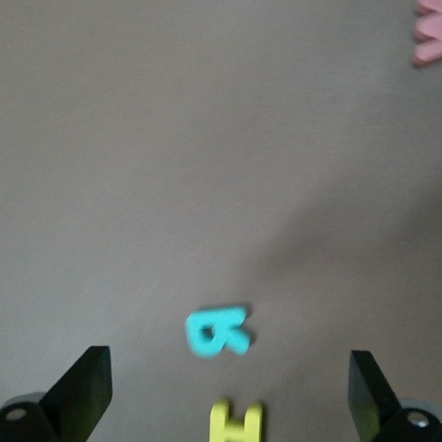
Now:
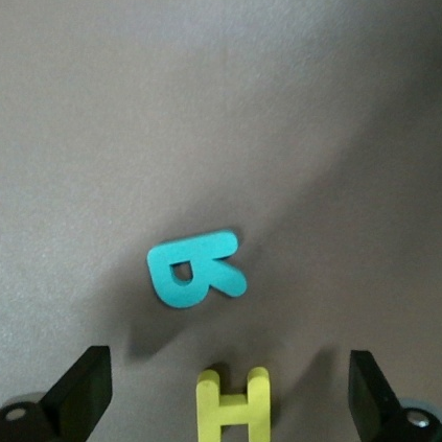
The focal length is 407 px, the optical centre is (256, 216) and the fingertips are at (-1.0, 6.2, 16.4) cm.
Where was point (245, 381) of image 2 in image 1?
[245, 414]
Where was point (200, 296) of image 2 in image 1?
[217, 350]
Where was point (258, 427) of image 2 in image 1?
out of view
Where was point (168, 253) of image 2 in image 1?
[200, 319]
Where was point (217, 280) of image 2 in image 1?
[230, 340]
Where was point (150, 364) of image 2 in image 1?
[178, 396]
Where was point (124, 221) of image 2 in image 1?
[176, 294]
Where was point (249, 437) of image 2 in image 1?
out of view
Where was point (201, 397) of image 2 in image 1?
[213, 421]
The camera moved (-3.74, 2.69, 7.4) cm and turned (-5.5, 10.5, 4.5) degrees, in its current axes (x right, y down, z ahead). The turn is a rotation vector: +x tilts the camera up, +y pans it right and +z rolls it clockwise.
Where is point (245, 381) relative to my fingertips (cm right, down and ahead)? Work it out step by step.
Same point in image 1: (245, 414)
Lens distortion: small
Without the rotation = (245, 414) rotated by (5.5, -10.5, -4.5) degrees = (185, 374)
Disparity in x = 185 - 245 = -60 px
Pixels from centre = 185 - 256 = -71 px
Depth = (focal length * move right - pixels from centre * move ahead) / disparity = (407 * (-3.74) - (-71) * 7.4) / (-60) = (-1522.18 - (-525.4)) / (-60) = -996.78 / (-60) = 16.6 cm
Right of the camera = (x - centre x) * depth / focal length = (245 - 256) * 16.6 / 407 = -0.4 cm
Down from the camera = (y - centre y) * depth / focal length = (381 - 216) * 16.6 / 407 = 6.7 cm
From the fingertips = (right, down, depth) - fingertips = (-0.4, 6.7, 16.6) - (-1.0, 6.2, 16.4) = (0.6, 0.5, 0.2) cm
If I closed now, would that point be between the fingertips? yes
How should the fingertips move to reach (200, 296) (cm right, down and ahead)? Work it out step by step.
Same point in image 1: (217, 350)
Lens distortion: small
Without the rotation = (217, 350) rotated by (5.5, -10.5, -4.5) degrees = (151, 317)
Disparity in x = 151 - 200 = -49 px
Pixels from centre = 151 - 256 = -105 px
Depth = (focal length * move right - pixels from centre * move ahead) / disparity = (407 * (-3.74) - (-105) * 7.4) / (-49) = (-1522.18 - (-777)) / (-49) = -745.18 / (-49) = 15.2 cm
Right of the camera = (x - centre x) * depth / focal length = (200 - 256) * 15.2 / 407 = -2.1 cm
Down from the camera = (y - centre y) * depth / focal length = (296 - 216) * 15.2 / 407 = 3.0 cm
From the fingertips = (right, down, depth) - fingertips = (-2.1, 3.0, 15.2) - (-1.0, 6.2, 16.4) = (-1.1, -3.2, -1.2) cm
If I closed now, would that point be between the fingertips? no
